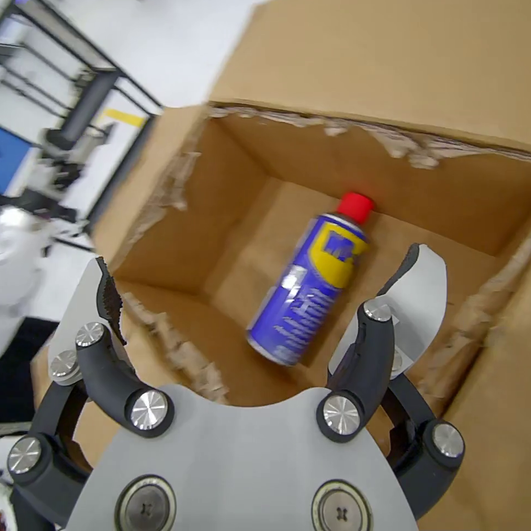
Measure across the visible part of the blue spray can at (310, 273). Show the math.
Actual size ≈ 6.0 cm
Edges: (290, 261), (340, 291)
Size in the image = √((340 − 290)² + (291 − 261)²) = 58 px
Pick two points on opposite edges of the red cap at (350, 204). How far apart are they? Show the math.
Actual size ≈ 3.4 cm
Edges: (341, 199), (368, 213)
Size in the image = √((368 − 341)² + (213 − 199)²) = 30 px
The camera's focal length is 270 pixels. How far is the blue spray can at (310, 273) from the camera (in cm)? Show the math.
Depth = focal length × actual size / size in the image = 270 × 6.0 / 58 = 27.9 cm
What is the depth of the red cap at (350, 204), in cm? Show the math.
Depth = focal length × actual size / size in the image = 270 × 3.4 / 30 = 30.6 cm
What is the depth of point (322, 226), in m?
0.277
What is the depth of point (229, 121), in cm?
29.6
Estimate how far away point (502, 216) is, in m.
0.175
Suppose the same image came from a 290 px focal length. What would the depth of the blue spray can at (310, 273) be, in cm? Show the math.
Depth = focal length × actual size / size in the image = 290 × 6.0 / 58 = 30.0 cm
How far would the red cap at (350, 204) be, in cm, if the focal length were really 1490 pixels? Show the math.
Depth = focal length × actual size / size in the image = 1490 × 3.4 / 30 = 168.9 cm
